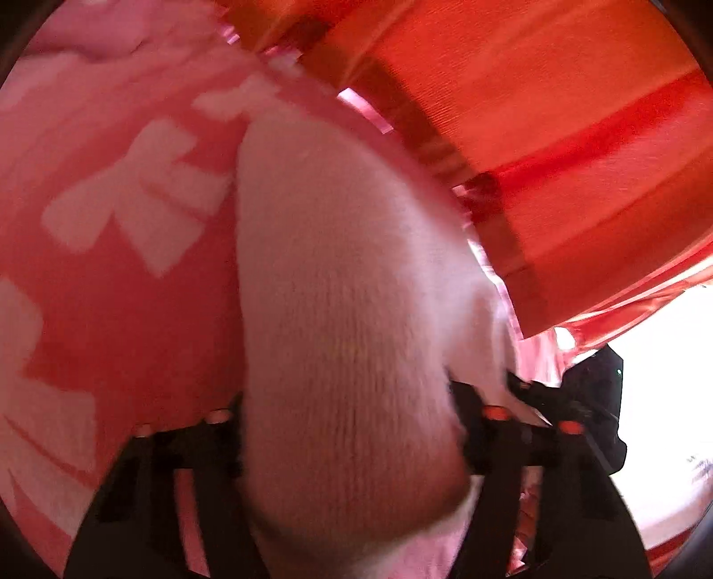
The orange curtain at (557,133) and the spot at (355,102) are 10.2 inches apart.
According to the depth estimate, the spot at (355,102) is 11.0 inches from the camera.
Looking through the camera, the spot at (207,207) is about 5.4 inches away.
